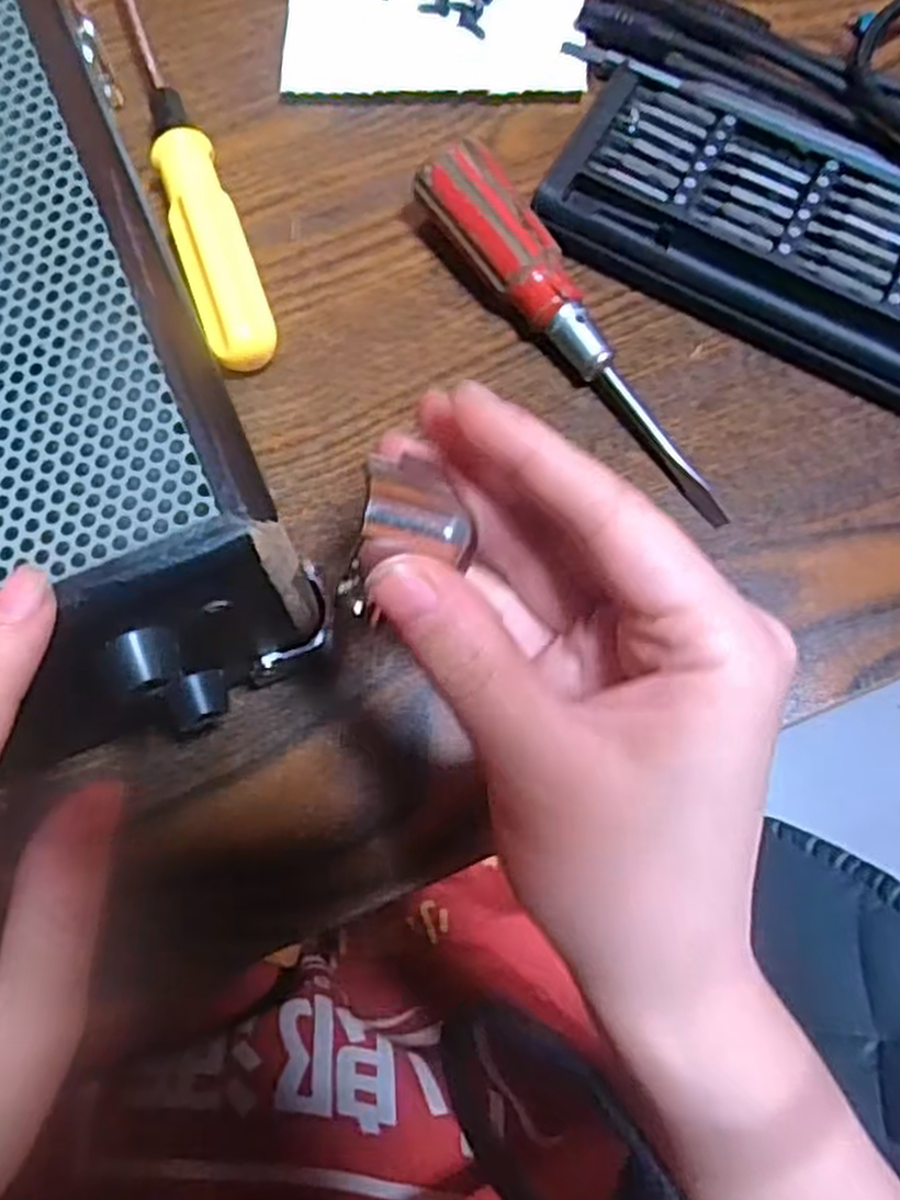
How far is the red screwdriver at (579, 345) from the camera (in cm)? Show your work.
Opposite edges: (436, 152), (722, 526)
True size across the line of sight ≈ 14.1 cm
Apparent size = sqrt((722 - 436)^2 + (526 - 152)^2) = 471 px
Focal length ≈ 880 px
Distance from the camera = focal length * true size / apparent size = 880 * 14.1 / 471 = 26.3 cm
